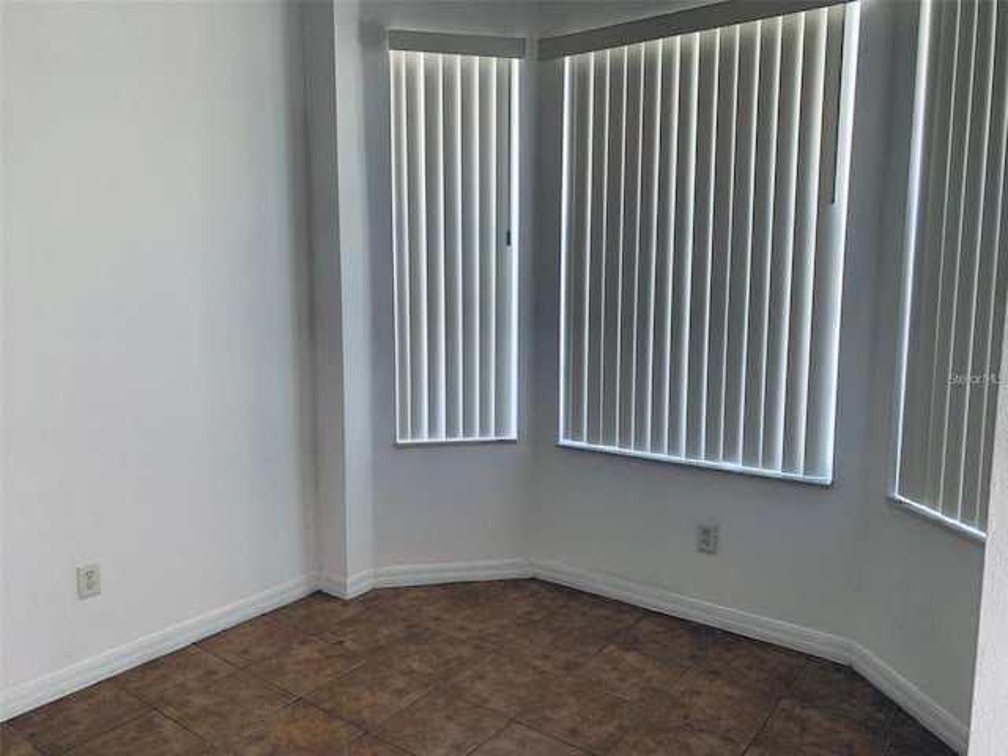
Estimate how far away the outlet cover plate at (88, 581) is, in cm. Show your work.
Opposite edges: (88, 564), (88, 598)
Physical size ~ 10.7 cm
Apparent size = 598 - 564 = 34 px
Focal length ~ 730 px
Distance = focal length * physical size / apparent size = 730 * 10.7 / 34 = 229.7 cm
